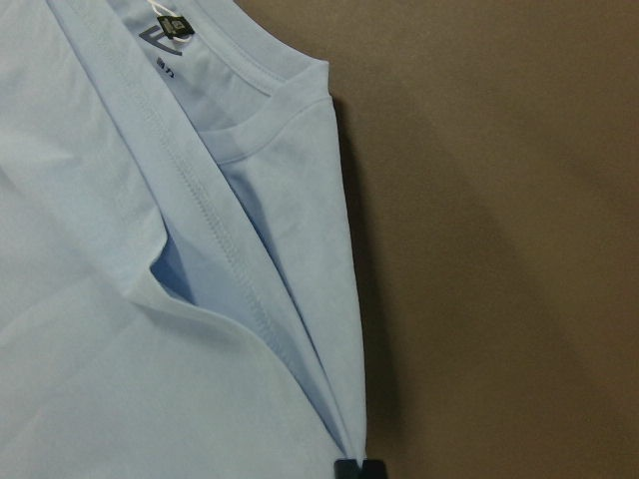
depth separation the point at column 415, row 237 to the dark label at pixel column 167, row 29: 47 mm
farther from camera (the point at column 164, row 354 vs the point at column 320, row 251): The point at column 164, row 354
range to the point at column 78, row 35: 270 mm
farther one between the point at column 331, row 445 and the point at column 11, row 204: The point at column 11, row 204
